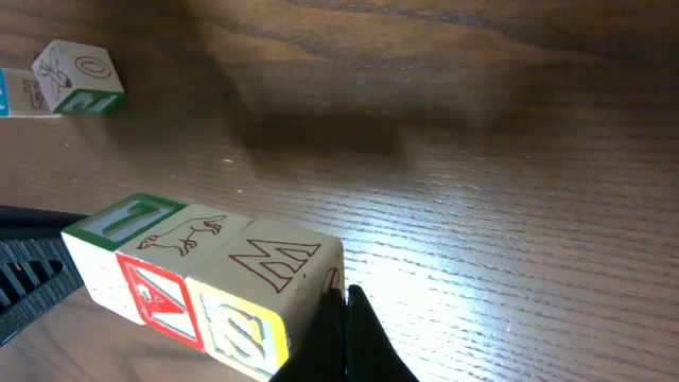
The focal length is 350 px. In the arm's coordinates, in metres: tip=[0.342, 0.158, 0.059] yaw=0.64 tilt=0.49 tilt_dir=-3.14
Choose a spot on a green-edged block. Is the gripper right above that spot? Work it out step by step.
Green-edged block: pixel (86, 101)
Going straight down, the gripper lands at: (396, 245)
Error right in the picture ≈ -0.182 m
Error up in the picture ≈ 0.070 m
Picture right, in the arm's axes = (cos(yaw), sin(yaw)) = (cos(0.64), sin(0.64)) = (0.802, 0.597)
Picture up, in the arm's axes = (-sin(yaw), cos(yaw)) = (-0.597, 0.802)
Move = error right × picture right + error up × picture up = -0.182 × (0.802, 0.597) + 0.070 × (-0.597, 0.802) = (-0.188, -0.053) m
New position = tip + move = (0.342, 0.158) + (-0.188, -0.053) = (0.154, 0.105) m
Length of the move = √((-0.188)² + (-0.053)²) = 0.195 m
Lined up (within 0.02 m)? 0.195 ≥ 0.02, so no
